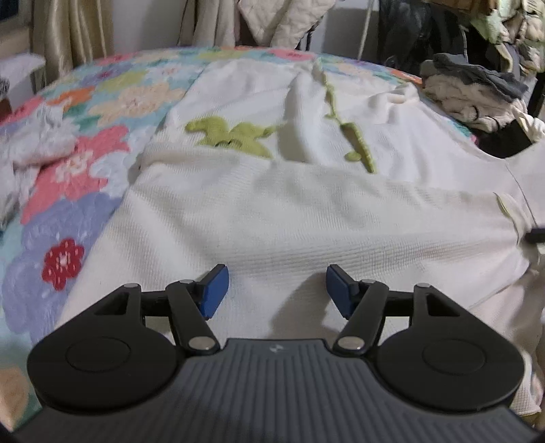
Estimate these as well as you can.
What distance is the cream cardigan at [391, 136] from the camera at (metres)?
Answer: about 0.311 m
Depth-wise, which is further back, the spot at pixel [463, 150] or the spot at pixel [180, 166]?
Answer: the spot at pixel [463, 150]
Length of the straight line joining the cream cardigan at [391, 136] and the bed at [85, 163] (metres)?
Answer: about 0.393 m
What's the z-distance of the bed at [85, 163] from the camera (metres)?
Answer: about 0.237 m
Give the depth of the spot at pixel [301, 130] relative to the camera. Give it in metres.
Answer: about 0.277 m
